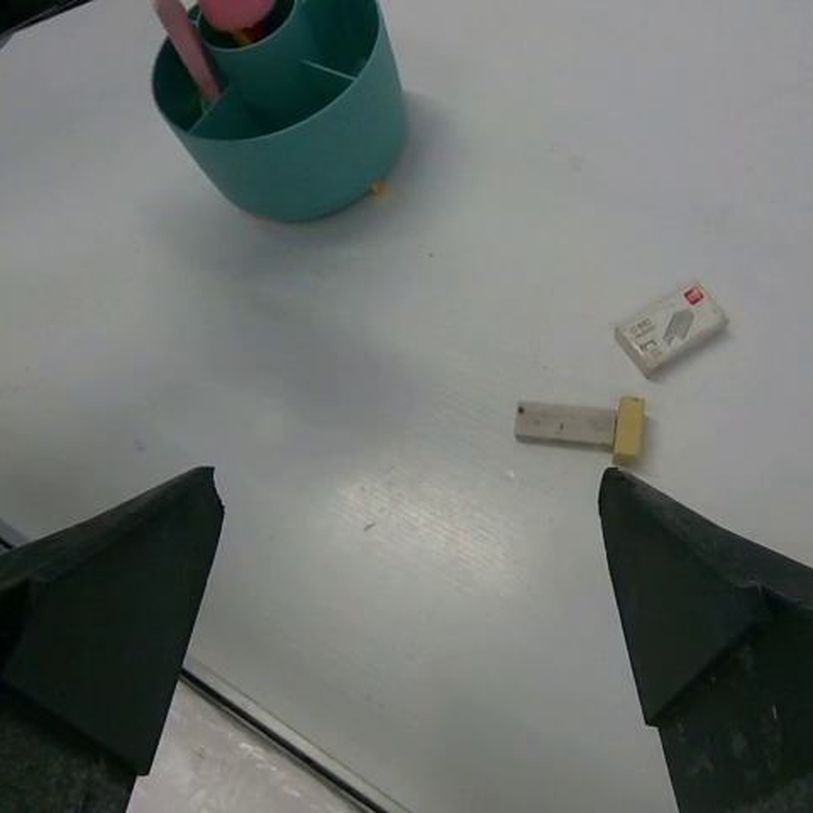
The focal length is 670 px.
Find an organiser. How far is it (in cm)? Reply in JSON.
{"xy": [304, 131], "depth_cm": 37.1}
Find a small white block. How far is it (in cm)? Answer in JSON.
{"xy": [683, 320], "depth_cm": 36.5}
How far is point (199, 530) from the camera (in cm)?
13.7
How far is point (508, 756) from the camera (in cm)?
31.5
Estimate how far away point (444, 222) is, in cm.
43.9
